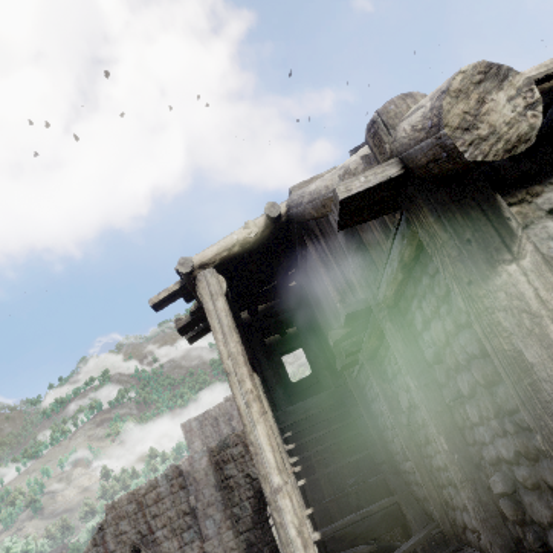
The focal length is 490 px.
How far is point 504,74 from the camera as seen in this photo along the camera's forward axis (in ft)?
8.49

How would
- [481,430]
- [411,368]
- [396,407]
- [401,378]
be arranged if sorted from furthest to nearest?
[396,407], [401,378], [411,368], [481,430]

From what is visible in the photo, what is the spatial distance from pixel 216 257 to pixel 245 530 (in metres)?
13.7

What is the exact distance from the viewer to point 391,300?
5144 mm

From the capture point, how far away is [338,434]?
1184 centimetres

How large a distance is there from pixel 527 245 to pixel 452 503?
4478 millimetres

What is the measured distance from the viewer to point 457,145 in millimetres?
2550

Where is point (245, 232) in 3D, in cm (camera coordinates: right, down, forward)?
(-56, -81, 889)

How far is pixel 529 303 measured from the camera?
2.76 m

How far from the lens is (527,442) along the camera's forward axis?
3.43 m

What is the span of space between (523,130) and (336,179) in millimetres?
2748

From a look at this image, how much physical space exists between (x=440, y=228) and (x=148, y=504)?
824 inches

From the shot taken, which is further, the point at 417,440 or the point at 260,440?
the point at 260,440

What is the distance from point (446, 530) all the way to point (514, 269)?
523 centimetres

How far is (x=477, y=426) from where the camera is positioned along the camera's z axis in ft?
13.8

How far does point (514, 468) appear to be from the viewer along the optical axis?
380 centimetres

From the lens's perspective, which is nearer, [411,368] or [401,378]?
[411,368]

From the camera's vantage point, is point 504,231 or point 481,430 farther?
point 481,430

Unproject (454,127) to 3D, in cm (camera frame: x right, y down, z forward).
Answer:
(95, -80, 256)

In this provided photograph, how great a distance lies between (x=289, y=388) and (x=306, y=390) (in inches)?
19.4

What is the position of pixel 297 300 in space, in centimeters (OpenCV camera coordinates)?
(56, 60, 1298)

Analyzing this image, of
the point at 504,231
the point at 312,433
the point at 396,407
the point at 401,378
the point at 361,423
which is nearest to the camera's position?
the point at 504,231

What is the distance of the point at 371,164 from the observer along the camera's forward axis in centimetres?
385
